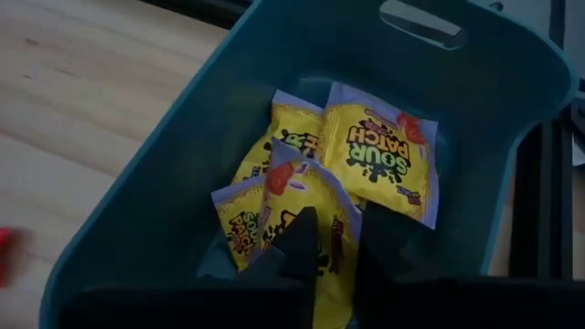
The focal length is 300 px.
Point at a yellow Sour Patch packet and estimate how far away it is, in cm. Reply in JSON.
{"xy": [236, 199], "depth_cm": 16.3}
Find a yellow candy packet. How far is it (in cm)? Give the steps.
Location: (377, 141)
Edge pixels: (322, 129), (437, 176)
Span in pixels = sqrt((437 - 322)^2 + (176 - 129)^2) = 124 px
Physical span: about 7.4 cm
Depth = focal length * physical span / span in pixels = 300 * 7.4 / 124 = 17.9 cm
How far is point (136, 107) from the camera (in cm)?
19.6
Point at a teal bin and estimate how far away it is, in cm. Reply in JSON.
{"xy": [490, 86], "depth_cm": 15.5}
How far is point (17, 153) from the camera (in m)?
0.18
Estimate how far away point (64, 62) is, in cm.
20.4
